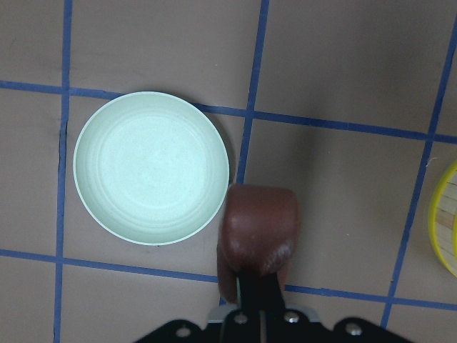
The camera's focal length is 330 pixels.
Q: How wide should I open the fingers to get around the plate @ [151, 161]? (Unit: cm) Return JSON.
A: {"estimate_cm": 20.1}
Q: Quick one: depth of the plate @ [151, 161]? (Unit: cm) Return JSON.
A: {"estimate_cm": 44.6}
